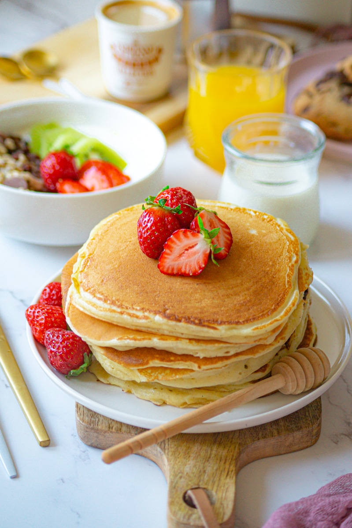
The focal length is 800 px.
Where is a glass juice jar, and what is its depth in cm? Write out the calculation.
Pixel: (231, 85)
Edge pixels: (193, 150), (263, 33)
Apparent size = √((263 − 193)² + (150 − 33)²) = 136 px
True size ≈ 11.9 cm
Depth = focal length × true size ÷ apparent size = 800 × 11.9 ÷ 136 = 70.0 cm
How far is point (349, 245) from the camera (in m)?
0.632
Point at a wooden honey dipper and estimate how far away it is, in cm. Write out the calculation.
Pixel: (280, 379)
Edge pixels: (103, 459), (328, 359)
Apparent size = √((328 − 103)² + (459 − 359)²) = 246 px
True size ≈ 14.1 cm
Depth = focal length × true size ÷ apparent size = 800 × 14.1 ÷ 246 = 45.9 cm
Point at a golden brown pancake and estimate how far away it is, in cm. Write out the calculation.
Pixel: (158, 340)
Edge pixels: (68, 319), (281, 342)
Apparent size = √((281 − 68)² + (342 − 319)²) = 214 px
True size ≈ 12.3 cm
Depth = focal length × true size ÷ apparent size = 800 × 12.3 ÷ 214 = 46.0 cm
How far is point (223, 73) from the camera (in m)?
0.686
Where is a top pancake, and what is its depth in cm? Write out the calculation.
Pixel: (191, 298)
Edge pixels: (73, 281), (307, 273)
Apparent size = √((307 − 73)² + (281 − 273)²) = 234 px
True size ≈ 13.9 cm
Depth = focal length × true size ÷ apparent size = 800 × 13.9 ÷ 234 = 47.5 cm
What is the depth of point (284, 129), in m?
0.645
